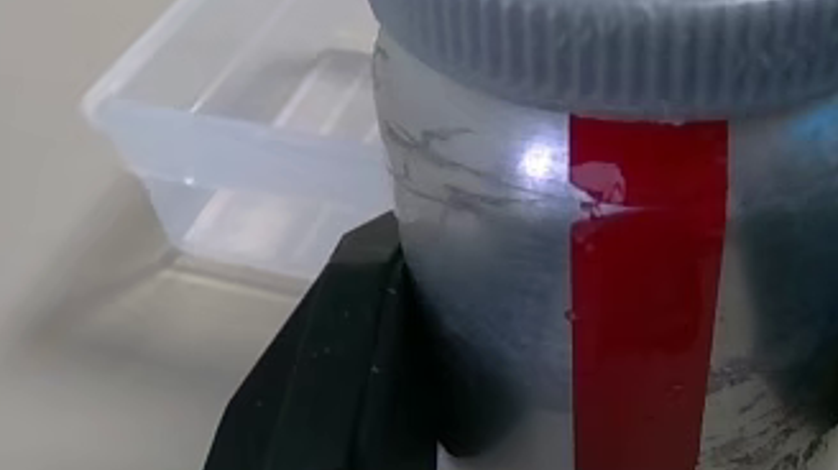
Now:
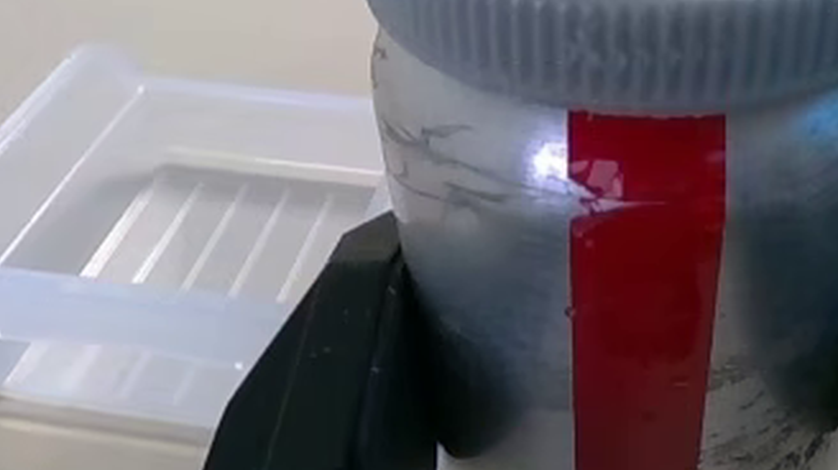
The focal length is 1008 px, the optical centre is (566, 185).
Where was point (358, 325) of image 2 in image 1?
on the gripper
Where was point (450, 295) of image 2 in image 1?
on the gripper
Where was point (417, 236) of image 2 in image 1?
on the gripper
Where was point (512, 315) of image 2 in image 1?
on the gripper
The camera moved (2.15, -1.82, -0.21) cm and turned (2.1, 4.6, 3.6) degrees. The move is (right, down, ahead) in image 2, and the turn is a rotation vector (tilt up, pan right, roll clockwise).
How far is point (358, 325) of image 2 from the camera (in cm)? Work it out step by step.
Match in image 1: it moves with the camera, so can't triangulate
Depth ≈ 9.4 cm
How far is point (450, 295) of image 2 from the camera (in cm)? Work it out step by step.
Match in image 1: it moves with the camera, so can't triangulate
Depth ≈ 9.4 cm
